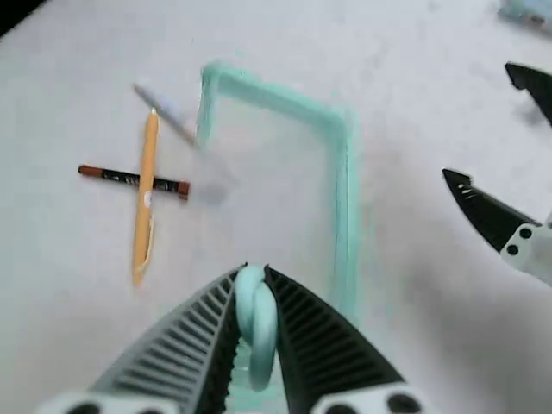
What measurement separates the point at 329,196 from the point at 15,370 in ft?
1.06

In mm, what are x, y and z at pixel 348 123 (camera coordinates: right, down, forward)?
(60, -71, 325)

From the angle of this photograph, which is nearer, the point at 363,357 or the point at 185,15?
the point at 363,357

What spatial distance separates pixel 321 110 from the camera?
0.33m

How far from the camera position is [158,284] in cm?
33.8

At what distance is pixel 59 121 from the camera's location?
0.38 metres

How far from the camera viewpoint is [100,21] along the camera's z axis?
0.38 metres

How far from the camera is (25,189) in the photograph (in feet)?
1.23

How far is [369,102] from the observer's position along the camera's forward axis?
0.32 metres

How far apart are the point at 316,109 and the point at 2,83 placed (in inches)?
12.60

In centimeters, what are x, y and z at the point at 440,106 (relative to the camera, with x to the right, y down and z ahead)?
(13.2, -8.3, 31.5)

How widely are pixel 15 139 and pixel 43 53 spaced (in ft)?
0.29

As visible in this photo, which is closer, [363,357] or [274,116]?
[363,357]

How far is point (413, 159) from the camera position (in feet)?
1.03

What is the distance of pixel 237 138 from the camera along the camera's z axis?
13.39 inches

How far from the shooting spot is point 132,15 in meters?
0.37

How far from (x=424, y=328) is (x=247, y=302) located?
22.7cm

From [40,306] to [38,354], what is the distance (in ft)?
0.14

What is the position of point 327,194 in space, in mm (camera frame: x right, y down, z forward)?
(42, -12, 322)
